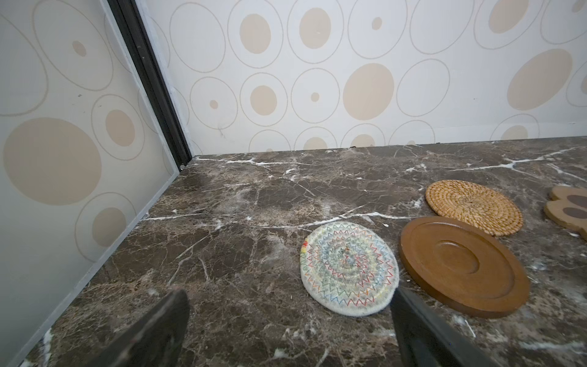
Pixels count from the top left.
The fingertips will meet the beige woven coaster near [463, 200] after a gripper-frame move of 24.5 cm right, 6.1 cm down and 18.4 cm forward.
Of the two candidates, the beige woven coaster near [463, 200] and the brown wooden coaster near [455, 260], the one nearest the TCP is the brown wooden coaster.
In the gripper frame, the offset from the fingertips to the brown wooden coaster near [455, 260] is 17.5 cm right, 7.7 cm down and 9.6 cm forward.
